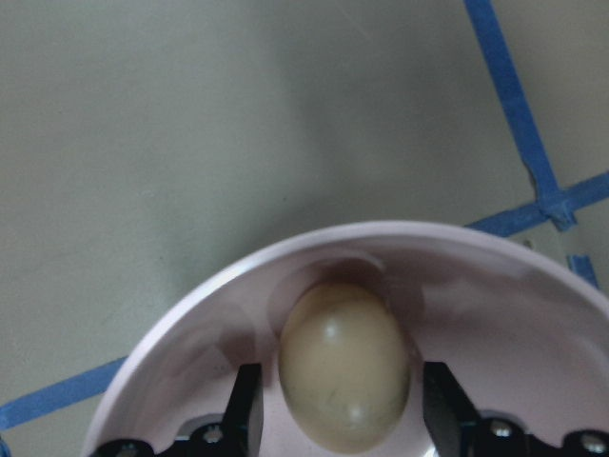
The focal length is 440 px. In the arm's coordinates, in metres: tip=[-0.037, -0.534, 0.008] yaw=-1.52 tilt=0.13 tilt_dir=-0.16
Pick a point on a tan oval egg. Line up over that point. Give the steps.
Tan oval egg: at (343, 370)
Where the gripper would land: (341, 388)
Offset right in the picture ≈ -0.001 m
Offset up in the picture ≈ 0.013 m
Picture right, in the arm's axes = (cos(yaw), sin(yaw)) = (cos(-1.52), sin(-1.52)) = (0.051, -0.999)
Picture up, in the arm's axes = (-sin(yaw), cos(yaw)) = (0.999, 0.051)
Move = offset right · picture right + offset up · picture up = -0.001 · (0.051, -0.999) + 0.013 · (0.999, 0.051) = (0.013, 0.002) m
Target = tip + move = (-0.037, -0.534) + (0.013, 0.002) = (-0.024, -0.532) m
Length of the move = √(0.013² + 0.002²) = 0.013 m
Lined up to begin with (within 0.02 m)? 0.013 < 0.02, so yes
